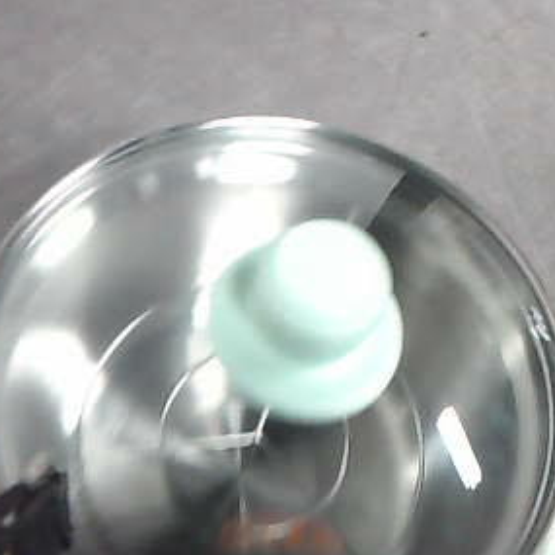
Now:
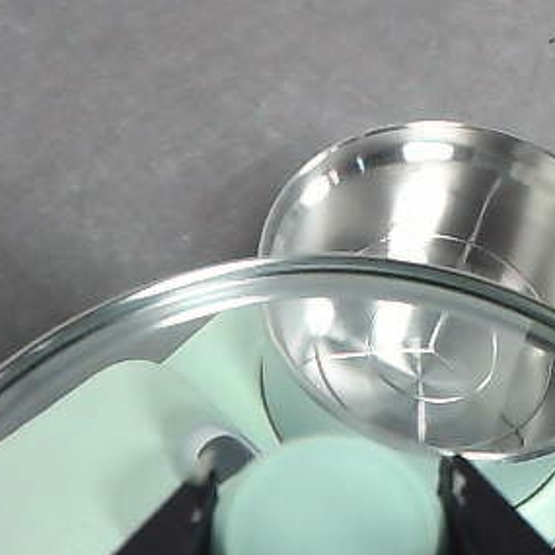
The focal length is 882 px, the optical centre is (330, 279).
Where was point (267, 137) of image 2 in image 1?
[57, 126]
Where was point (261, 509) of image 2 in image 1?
moved
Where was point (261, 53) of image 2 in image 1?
[61, 14]
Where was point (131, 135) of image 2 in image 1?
out of view
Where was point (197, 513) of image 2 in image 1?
on the gripper
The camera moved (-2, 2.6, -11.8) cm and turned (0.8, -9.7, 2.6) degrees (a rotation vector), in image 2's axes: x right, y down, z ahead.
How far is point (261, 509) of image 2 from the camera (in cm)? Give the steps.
Match in image 1: it moved, so can't triangulate
Depth ≈ 11.1 cm
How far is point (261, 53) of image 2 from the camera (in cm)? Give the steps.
Match in image 1: (61, 14)
Lens distortion: small
Without the rotation = (61, 14) rotated by (-0.8, 9.7, -2.6) degrees = (207, 45)
Parallax in x = 207 − 261 = -54 px
Pixels from centre = 207 − 330 = -123 px
Depth = (focal length × move right − pixels from centre × move ahead) ÷ parallax = (882 × (-2) − (-123) × (-11.8)) ÷ (-54) = (-1764 − 1451.4) ÷ (-54) = -3215.4 ÷ (-54) = 59.5 cm
